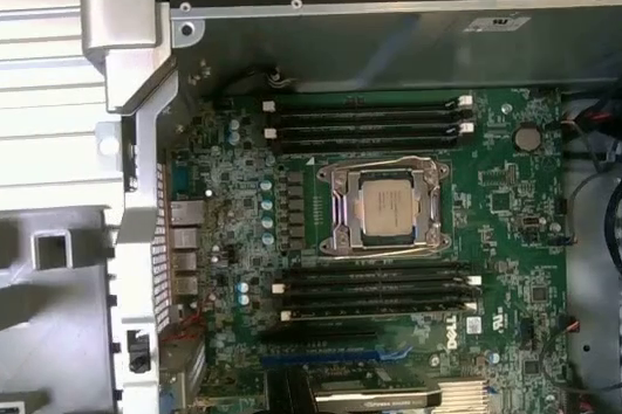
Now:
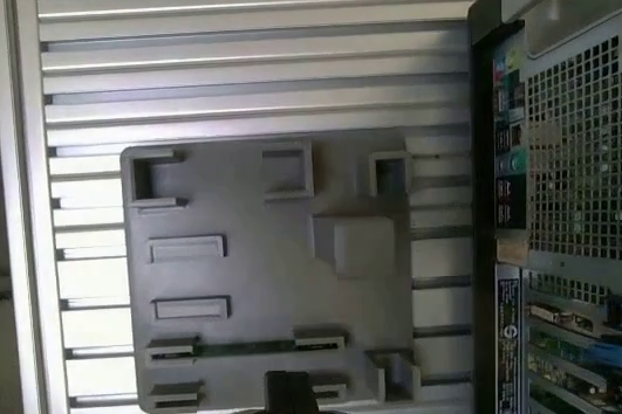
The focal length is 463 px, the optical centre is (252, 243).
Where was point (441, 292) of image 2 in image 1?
hidden
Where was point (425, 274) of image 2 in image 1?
hidden
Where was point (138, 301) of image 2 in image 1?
out of view
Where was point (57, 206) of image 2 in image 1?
out of view
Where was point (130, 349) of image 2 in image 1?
out of view
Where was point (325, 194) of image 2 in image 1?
[21, 264]
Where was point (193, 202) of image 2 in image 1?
out of view
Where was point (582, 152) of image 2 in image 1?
hidden
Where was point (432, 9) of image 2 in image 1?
hidden
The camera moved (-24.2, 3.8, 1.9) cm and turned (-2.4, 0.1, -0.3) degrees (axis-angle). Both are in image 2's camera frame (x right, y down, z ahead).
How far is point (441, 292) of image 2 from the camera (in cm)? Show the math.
In image 1: hidden, so can't triangulate
Estimated depth ≈ 36.5 cm
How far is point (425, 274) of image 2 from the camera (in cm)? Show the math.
In image 1: hidden, so can't triangulate
Estimated depth ≈ 36.4 cm
